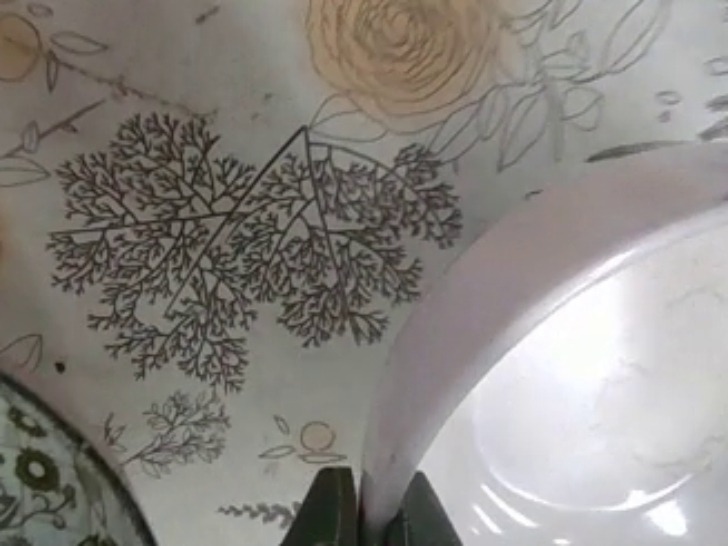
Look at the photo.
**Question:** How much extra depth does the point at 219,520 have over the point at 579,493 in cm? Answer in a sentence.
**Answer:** The gap is 3.8 centimeters.

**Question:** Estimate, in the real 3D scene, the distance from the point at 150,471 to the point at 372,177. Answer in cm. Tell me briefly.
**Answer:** roughly 8.2 centimeters

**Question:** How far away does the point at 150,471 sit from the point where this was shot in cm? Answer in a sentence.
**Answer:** It's 21.3 centimeters away.

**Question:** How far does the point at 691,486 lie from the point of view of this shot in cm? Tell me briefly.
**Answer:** Estimated at 17.9 centimeters.

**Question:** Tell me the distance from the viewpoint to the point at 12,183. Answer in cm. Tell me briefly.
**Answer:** Somewhere near 19.9 centimeters.

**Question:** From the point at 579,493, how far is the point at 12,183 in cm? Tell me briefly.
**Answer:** Just about 12.9 centimeters.

